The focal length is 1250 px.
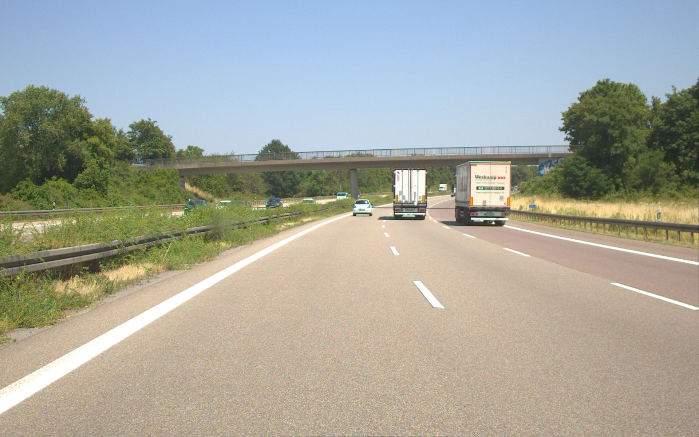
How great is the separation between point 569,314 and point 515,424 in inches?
362

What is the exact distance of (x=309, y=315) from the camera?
16.9 meters

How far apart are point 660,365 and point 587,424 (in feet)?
11.9

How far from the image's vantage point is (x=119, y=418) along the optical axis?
8823 millimetres

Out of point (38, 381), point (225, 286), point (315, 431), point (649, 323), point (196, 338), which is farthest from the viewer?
point (225, 286)

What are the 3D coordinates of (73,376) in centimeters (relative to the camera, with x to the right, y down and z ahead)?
(-239, 141, 1090)

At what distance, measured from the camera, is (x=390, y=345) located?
13.5 metres

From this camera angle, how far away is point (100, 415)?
8.93 m

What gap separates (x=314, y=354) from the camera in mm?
12575

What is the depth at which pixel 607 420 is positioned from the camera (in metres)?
8.92

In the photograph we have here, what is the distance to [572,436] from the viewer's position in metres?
8.29

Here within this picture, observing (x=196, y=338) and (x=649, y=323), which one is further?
(x=649, y=323)

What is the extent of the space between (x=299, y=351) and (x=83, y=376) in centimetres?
259

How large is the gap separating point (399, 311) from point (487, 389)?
7.24 metres

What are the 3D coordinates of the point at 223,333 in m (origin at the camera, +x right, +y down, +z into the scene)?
(-1.43, 1.38, 14.50)

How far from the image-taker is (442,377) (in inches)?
435

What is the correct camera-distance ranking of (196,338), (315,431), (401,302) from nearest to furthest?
(315,431) → (196,338) → (401,302)

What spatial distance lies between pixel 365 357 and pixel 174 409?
3468 millimetres

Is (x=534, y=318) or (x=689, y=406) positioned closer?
(x=689, y=406)

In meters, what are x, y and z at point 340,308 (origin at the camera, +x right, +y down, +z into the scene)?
(-0.10, 1.35, 17.98)

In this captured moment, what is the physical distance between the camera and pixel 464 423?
8722mm

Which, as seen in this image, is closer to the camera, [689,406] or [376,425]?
[376,425]

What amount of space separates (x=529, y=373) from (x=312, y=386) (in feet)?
7.46
